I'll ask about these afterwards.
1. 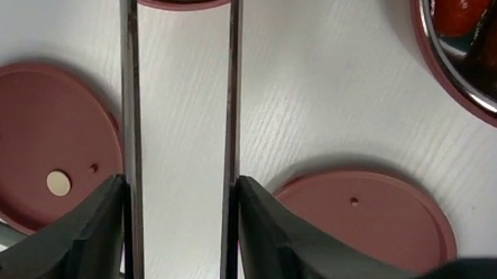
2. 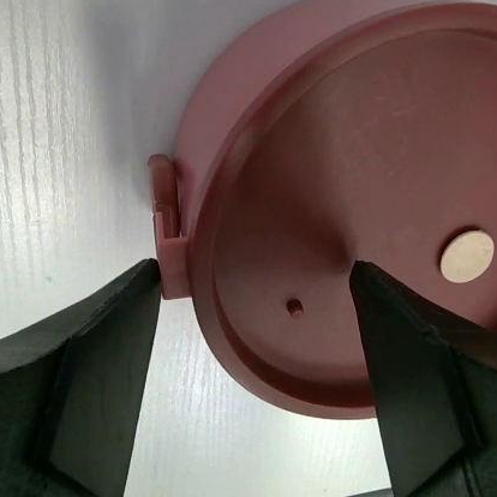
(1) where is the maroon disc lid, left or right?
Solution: right
